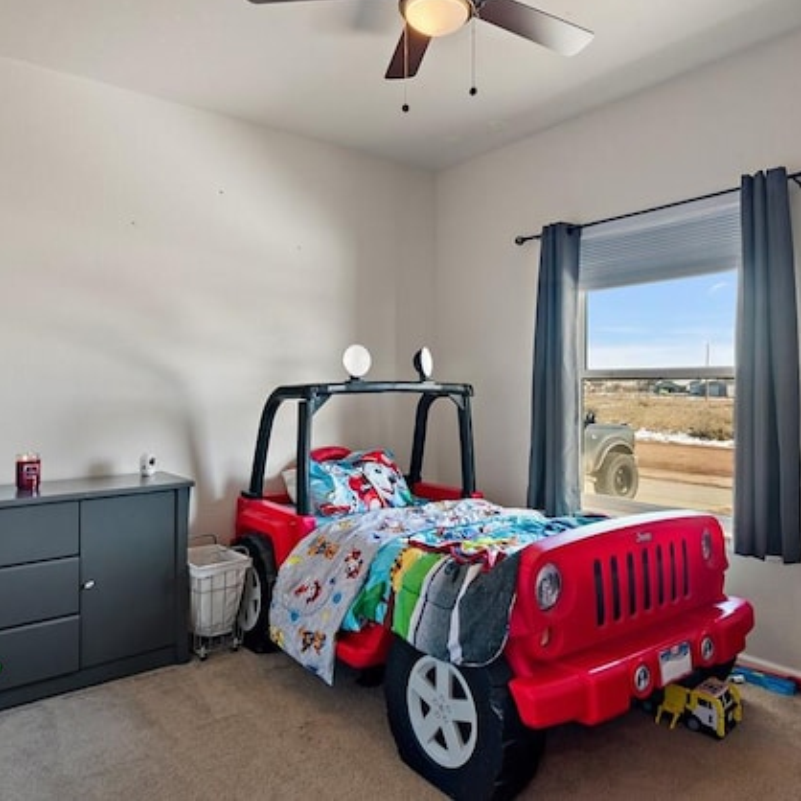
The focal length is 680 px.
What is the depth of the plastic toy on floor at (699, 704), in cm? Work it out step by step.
Opposite edges: (656, 707), (743, 707)
Actual size ≈ 31.1 cm
Size in pixels = 743 - 656 = 87 px
Depth = focal length · actual size / size in pixels = 680 · 31.1 / 87 = 243.1 cm
